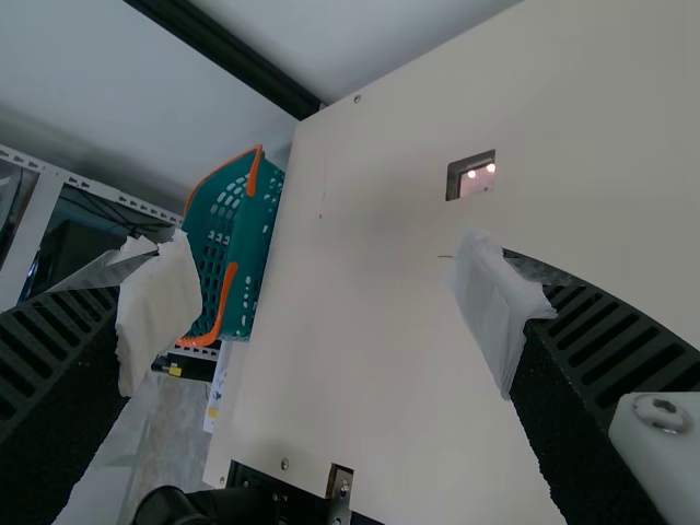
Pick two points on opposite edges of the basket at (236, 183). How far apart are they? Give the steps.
Actual size ≈ 37.7 cm
Edges: (201, 346), (243, 153)
Size in pixels = √((243 − 201)² + (346 − 153)²) = 198 px
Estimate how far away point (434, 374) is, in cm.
44.3
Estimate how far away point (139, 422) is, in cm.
259.3
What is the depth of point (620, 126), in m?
0.38
